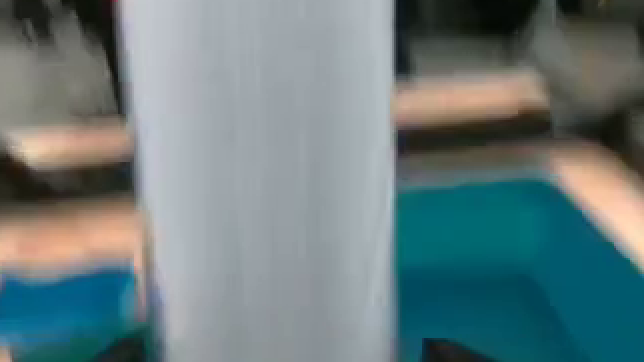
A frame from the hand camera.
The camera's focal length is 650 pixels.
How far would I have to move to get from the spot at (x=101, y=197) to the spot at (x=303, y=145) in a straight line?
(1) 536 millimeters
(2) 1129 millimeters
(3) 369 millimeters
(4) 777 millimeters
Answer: (1)
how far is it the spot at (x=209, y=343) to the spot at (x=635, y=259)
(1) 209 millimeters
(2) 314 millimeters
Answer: (2)
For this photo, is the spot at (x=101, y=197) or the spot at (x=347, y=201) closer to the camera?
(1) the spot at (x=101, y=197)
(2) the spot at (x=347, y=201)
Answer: (2)
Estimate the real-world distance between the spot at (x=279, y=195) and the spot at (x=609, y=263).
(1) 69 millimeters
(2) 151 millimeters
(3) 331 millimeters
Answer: (3)
